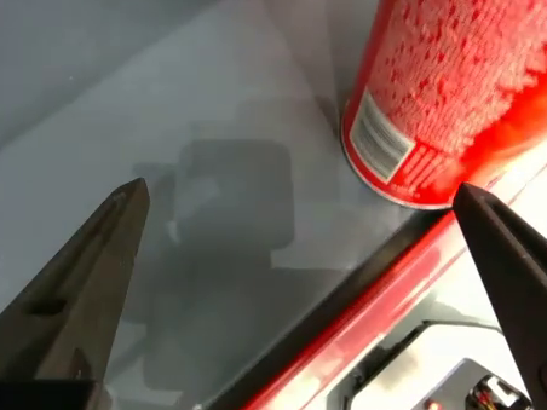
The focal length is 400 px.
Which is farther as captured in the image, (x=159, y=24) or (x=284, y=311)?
(x=159, y=24)

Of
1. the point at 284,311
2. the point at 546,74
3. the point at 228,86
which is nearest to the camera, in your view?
the point at 546,74

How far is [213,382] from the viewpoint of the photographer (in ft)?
0.48

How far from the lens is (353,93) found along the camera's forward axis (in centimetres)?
14.8

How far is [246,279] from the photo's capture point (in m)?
0.16

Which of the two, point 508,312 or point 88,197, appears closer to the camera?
point 508,312

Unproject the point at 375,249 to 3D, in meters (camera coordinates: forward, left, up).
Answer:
(0.159, -0.041, -0.018)

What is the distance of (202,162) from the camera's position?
174mm

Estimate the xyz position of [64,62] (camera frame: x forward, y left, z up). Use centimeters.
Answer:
(19.3, 10.1, 6.9)

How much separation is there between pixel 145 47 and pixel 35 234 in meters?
0.10

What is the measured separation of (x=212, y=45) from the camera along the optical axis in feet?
0.63

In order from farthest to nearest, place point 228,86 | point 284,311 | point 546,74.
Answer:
point 228,86 > point 284,311 > point 546,74

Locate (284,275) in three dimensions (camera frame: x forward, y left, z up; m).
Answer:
(0.157, -0.004, -0.028)

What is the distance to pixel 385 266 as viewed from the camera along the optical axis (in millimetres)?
159

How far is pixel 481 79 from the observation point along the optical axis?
93mm

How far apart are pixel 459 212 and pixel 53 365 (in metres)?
0.11

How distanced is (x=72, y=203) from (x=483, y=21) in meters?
0.16

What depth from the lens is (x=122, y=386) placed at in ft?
0.48

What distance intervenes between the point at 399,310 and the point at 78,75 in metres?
0.18

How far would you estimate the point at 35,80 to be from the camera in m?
0.19

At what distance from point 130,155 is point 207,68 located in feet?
0.18

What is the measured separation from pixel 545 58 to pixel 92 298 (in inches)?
4.25
